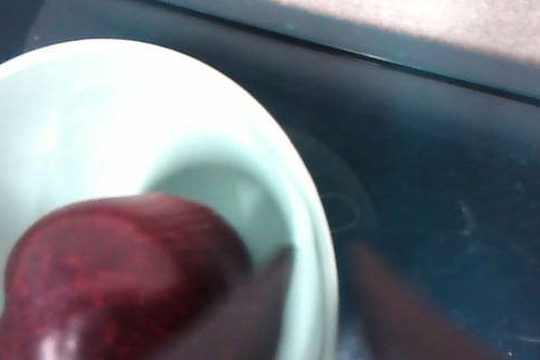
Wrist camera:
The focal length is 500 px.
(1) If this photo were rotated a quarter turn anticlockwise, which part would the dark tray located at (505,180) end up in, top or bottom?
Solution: top
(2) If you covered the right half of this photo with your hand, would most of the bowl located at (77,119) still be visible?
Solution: yes
